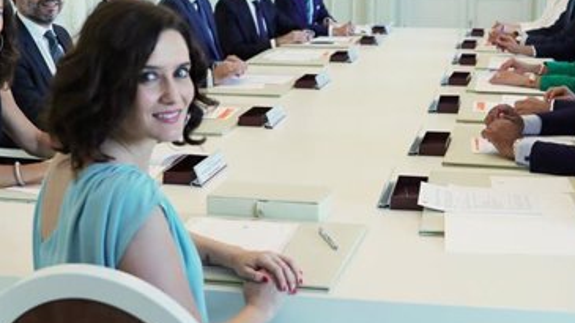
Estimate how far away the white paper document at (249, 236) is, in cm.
186.9
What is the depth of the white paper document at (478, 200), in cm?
216.4
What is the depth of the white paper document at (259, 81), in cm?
391.6
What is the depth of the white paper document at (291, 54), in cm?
478.5
